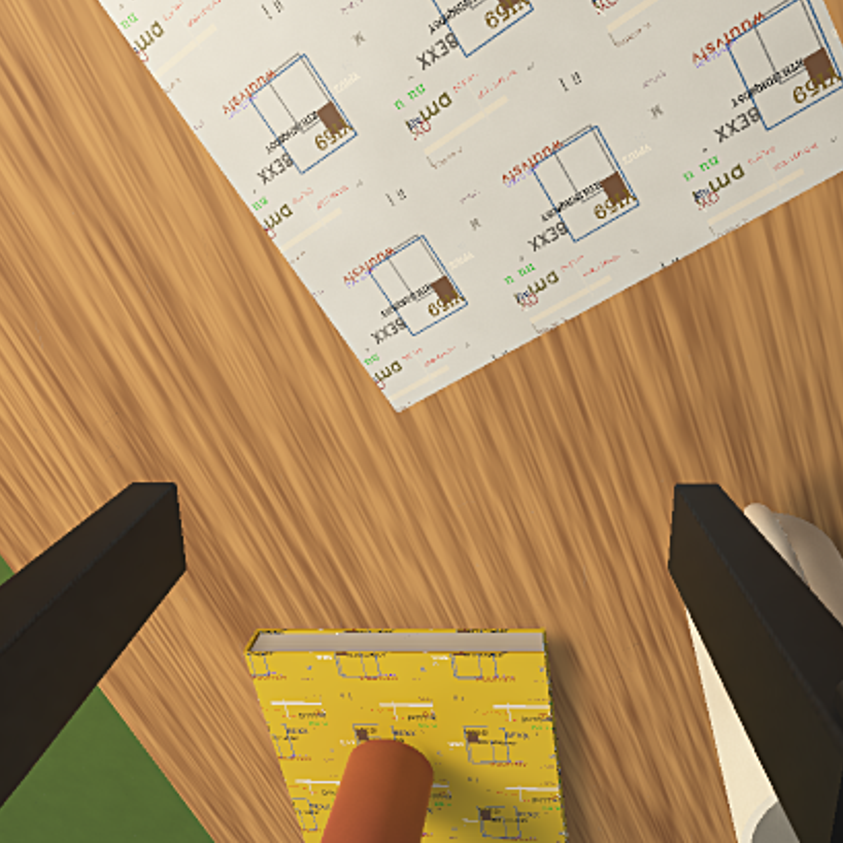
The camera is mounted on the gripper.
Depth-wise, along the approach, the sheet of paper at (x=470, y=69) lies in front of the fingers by 139 millimetres.
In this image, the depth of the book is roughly 323 millimetres.
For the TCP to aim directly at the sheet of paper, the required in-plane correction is 6 millimetres to the right and 100 millimetres up.
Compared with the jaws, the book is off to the left.
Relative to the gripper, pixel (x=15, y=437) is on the left.
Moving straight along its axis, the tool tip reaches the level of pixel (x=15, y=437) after 187 millimetres.
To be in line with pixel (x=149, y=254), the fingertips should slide 128 millimetres to the left.
